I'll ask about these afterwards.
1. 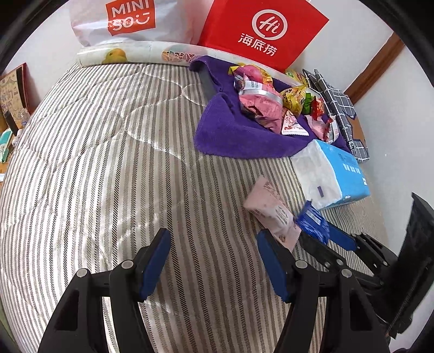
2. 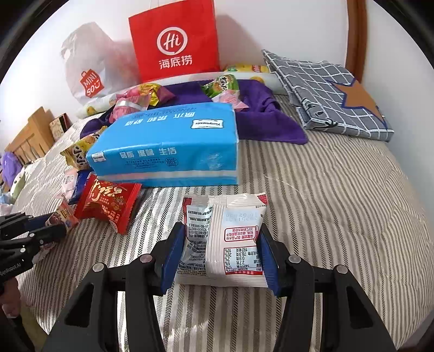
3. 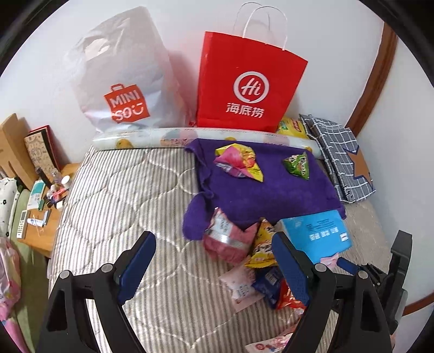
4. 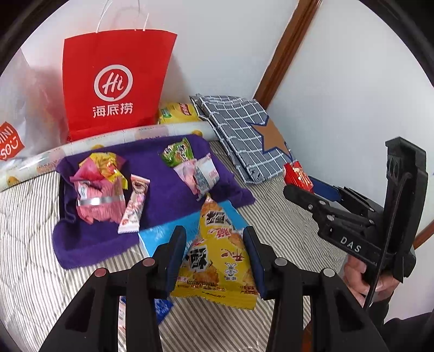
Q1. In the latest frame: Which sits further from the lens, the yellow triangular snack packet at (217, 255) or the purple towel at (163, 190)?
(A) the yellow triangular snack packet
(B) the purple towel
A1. B

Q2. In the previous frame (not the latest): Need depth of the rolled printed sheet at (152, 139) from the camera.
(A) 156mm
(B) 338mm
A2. B

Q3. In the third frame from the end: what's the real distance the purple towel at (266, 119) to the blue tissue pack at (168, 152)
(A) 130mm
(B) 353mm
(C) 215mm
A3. A

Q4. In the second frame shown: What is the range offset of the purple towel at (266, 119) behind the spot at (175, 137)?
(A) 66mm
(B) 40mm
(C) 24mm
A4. A

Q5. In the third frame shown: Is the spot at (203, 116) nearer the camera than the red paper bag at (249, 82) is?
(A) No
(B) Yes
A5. A

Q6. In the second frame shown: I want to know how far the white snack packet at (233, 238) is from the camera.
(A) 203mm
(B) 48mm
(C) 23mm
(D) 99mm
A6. D

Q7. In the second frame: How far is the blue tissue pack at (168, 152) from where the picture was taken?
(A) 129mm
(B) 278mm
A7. A

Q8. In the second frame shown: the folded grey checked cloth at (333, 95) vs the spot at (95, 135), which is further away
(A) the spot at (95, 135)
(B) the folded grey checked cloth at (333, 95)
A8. B

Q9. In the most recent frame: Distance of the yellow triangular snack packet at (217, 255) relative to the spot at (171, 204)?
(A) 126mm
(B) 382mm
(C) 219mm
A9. C

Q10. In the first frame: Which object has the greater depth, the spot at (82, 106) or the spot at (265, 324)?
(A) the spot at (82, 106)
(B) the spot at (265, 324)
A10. A

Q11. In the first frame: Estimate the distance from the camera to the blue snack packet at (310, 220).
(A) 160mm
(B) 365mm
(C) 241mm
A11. A

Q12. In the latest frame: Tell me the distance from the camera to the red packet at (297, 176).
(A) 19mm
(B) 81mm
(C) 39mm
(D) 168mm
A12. D

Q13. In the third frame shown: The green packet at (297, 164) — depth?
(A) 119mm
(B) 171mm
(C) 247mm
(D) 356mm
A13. D

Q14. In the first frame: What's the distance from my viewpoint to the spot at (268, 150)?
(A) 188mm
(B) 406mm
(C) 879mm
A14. A

